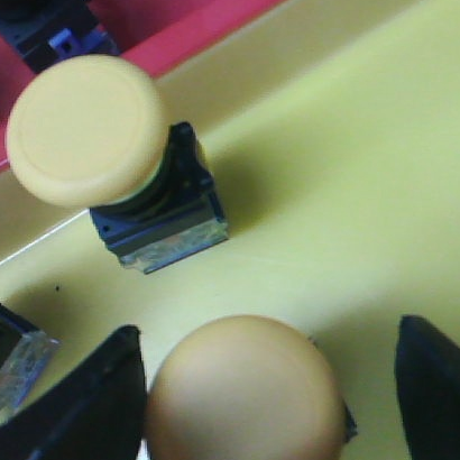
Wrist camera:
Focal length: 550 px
Input: Would cropping away the left half of the photo leave the yellow button at <88, 127> in it?
Output: no
Input: If the gripper pulled the yellow button at <88, 127> sideways toward itself, which way would the yellow button at <88, 127> slide, left or right, from the camera's view?
Output: right
